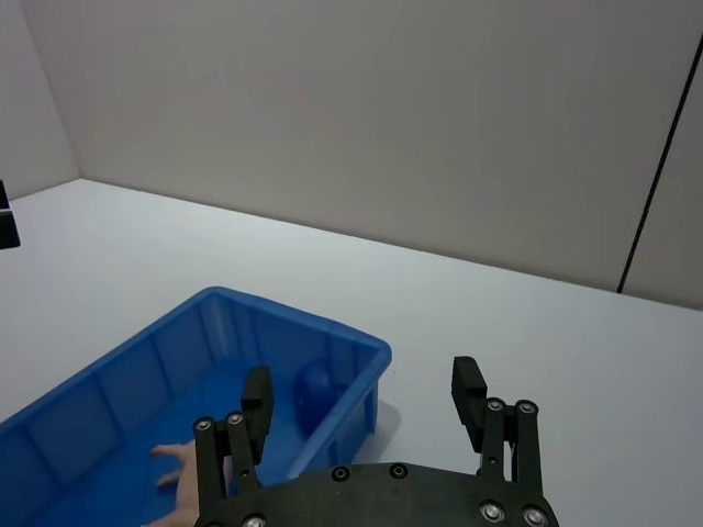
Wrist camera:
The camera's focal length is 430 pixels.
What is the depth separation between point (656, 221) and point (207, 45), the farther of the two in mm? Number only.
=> 161
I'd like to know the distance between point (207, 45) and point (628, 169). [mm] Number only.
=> 538
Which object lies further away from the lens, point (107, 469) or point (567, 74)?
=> point (567, 74)
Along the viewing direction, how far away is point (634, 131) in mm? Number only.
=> 401
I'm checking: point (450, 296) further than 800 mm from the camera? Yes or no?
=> no
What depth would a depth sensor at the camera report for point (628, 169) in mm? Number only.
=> 417
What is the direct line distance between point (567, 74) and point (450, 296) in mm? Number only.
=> 246
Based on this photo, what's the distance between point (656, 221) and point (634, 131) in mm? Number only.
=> 94
